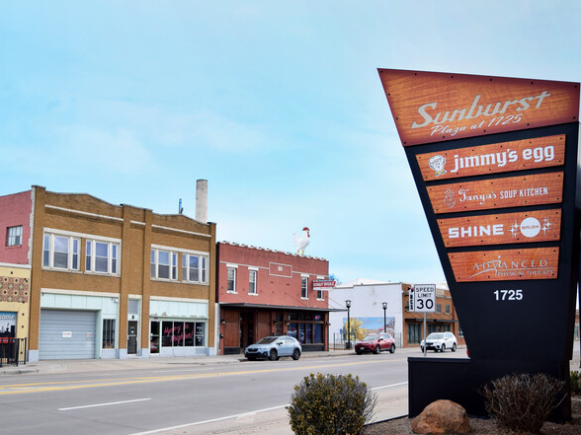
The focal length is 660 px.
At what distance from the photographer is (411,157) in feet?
38.6

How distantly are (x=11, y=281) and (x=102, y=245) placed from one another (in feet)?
21.3

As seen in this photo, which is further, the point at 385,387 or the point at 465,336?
the point at 385,387

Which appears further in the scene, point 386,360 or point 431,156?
point 386,360

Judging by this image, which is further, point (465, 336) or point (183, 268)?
point (183, 268)

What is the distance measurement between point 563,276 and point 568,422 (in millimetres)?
2181

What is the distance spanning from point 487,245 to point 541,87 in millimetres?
2619

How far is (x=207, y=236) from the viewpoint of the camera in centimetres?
4430

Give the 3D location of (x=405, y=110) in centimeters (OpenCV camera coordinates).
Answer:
(200, -186, 1174)

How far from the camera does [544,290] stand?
10.6 m

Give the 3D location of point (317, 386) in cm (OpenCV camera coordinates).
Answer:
(37, 230, 896)

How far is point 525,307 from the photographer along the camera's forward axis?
35.1 feet

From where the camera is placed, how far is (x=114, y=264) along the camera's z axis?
122ft

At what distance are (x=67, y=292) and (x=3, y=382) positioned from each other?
1353 centimetres

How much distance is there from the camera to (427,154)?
11.7 m

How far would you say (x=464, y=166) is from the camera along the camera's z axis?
1131 centimetres

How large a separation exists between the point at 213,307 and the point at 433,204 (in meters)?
33.5

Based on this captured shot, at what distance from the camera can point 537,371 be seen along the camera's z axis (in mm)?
10279

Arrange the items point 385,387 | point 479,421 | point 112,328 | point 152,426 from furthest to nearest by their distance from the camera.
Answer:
point 112,328 → point 385,387 → point 152,426 → point 479,421

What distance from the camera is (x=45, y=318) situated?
3331cm

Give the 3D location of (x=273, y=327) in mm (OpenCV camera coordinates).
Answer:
(-1308, 8288, 49055)

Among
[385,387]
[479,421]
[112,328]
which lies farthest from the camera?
[112,328]

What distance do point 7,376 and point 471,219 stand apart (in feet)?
64.7
